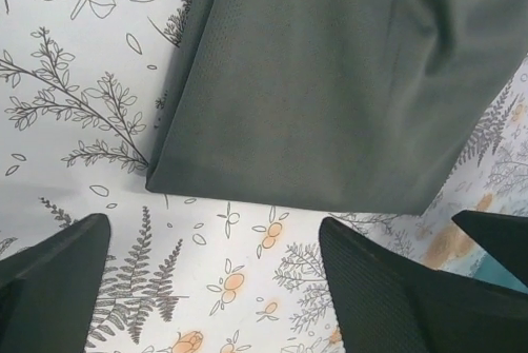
How far must the jaws travel forward to reach the level of the grey fabric @ (345, 60) in m? Roughly is fine. Tell me briefly.
Answer:
0.09 m in the pointing direction.
Does the direction the gripper faces take it within 0.038 m of the grey fabric @ (345, 60)?
Answer:
No
